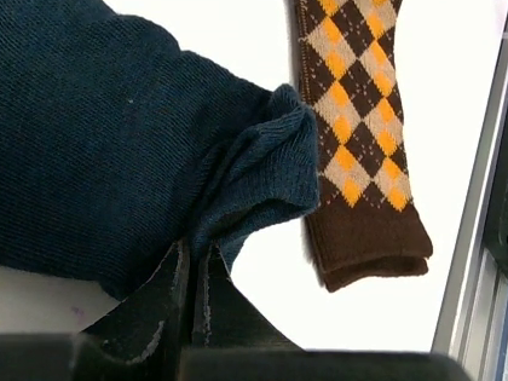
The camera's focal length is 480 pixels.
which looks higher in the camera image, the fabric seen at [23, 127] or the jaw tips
the fabric seen at [23, 127]
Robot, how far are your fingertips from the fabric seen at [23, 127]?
around 6.3 centimeters
